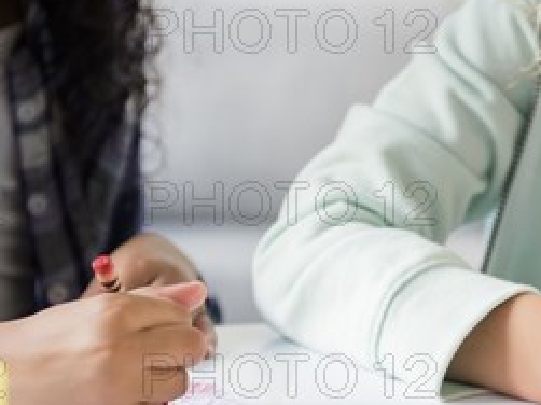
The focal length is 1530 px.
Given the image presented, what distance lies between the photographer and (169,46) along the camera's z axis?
166 centimetres

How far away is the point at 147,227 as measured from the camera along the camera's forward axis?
1.66 metres

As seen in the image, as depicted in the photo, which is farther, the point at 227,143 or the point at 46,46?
the point at 227,143

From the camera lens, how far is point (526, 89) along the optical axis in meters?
1.08

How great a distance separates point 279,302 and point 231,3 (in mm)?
783

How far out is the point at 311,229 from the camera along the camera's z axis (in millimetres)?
978

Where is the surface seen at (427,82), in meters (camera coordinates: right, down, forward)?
(0.11, -0.08, 1.07)

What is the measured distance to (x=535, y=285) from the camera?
1.11 m

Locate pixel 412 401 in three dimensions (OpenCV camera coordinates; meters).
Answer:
(0.08, 0.11, 0.82)

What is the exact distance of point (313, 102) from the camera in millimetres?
1604

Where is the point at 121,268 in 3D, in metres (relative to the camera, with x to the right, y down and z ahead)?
(-0.10, 0.04, 1.04)

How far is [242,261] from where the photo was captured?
5.10ft

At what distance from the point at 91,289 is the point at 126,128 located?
27cm

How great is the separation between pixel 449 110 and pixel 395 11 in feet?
2.09

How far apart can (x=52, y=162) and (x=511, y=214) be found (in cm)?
36

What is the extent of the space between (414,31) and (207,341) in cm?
84

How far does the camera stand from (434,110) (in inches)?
41.3

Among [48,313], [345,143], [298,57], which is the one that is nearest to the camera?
[48,313]

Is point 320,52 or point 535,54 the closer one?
point 535,54

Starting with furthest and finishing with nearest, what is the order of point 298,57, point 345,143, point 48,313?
point 298,57
point 345,143
point 48,313

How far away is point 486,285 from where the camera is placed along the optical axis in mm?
878

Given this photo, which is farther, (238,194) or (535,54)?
(238,194)

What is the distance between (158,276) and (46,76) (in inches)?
8.8
